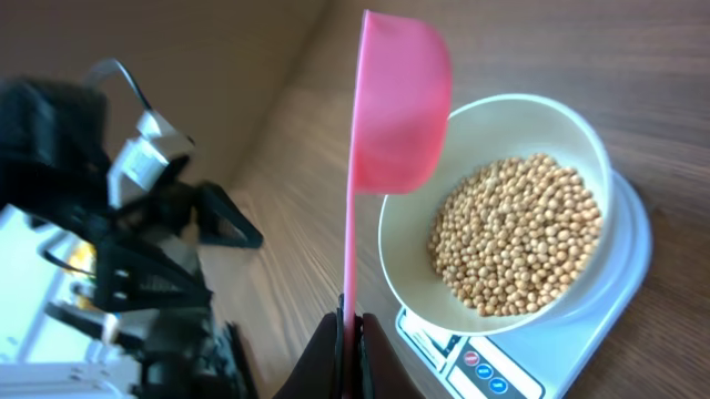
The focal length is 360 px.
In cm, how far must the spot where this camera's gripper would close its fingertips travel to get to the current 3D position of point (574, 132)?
19.7

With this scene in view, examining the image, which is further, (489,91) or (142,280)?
(489,91)

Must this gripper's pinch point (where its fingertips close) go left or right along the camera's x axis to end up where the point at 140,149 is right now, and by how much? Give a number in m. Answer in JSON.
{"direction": "left", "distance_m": 0.159}

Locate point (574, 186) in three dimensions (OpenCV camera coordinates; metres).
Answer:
(0.156, -0.009, 0.249)

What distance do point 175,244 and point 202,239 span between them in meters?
0.03

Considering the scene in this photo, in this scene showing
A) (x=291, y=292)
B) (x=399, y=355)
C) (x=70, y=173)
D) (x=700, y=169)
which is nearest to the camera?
(x=700, y=169)

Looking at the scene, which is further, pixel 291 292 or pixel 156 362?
pixel 291 292

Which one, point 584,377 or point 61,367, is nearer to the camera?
point 584,377

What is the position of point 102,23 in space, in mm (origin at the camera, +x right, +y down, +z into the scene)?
(-502, -354, 718)

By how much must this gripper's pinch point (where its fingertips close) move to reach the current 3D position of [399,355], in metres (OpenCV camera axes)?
(0.050, 0.126, 0.273)

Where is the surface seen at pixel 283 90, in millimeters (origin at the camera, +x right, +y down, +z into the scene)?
(-171, -274, 905)

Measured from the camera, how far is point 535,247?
249mm

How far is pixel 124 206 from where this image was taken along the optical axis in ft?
0.94

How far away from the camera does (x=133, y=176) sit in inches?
10.96

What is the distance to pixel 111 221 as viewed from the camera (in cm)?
27.1

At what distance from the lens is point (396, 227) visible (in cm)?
30.8

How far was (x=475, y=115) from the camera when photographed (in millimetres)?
277

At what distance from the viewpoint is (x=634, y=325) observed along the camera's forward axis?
0.772 feet

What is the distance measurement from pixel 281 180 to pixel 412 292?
0.51 metres

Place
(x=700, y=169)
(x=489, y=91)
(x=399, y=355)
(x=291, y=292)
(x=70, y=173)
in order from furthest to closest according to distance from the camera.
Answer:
(x=291, y=292)
(x=489, y=91)
(x=399, y=355)
(x=70, y=173)
(x=700, y=169)

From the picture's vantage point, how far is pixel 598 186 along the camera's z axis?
0.774ft

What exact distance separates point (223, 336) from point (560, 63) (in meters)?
0.65

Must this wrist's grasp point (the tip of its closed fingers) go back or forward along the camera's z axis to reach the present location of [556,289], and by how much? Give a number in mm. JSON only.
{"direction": "forward", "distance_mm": 140}

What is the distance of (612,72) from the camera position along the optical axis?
30.3cm

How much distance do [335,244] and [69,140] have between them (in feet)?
1.07

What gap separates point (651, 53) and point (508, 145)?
136 mm

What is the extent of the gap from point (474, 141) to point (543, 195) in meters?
0.07
